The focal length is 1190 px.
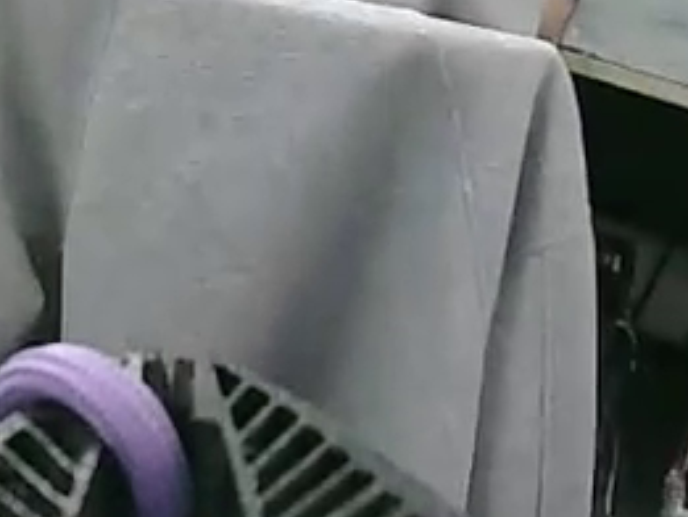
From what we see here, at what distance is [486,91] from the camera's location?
71.5 centimetres

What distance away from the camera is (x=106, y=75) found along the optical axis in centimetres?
71.7

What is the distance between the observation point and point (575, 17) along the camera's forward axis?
5.639 feet

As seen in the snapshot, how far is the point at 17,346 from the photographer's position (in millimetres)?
823

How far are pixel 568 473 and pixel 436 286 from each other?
0.173m

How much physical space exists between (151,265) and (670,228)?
53.15 inches

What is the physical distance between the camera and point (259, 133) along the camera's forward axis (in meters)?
0.712

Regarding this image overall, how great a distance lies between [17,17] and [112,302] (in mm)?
192

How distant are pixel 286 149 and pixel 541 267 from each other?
178 millimetres

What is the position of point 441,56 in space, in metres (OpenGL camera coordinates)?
(0.058, 0.120, -0.704)

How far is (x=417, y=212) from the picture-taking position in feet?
2.450

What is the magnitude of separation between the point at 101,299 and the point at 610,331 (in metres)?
1.404

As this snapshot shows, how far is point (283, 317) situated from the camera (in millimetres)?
779

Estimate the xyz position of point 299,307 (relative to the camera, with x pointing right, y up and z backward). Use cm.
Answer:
(-3.0, -3.2, -78.5)

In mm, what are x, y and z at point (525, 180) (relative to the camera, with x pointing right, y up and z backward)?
(111, 48, -738)

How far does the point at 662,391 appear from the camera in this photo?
2.053 meters

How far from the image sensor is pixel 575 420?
812 millimetres

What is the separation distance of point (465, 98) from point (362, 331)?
174mm
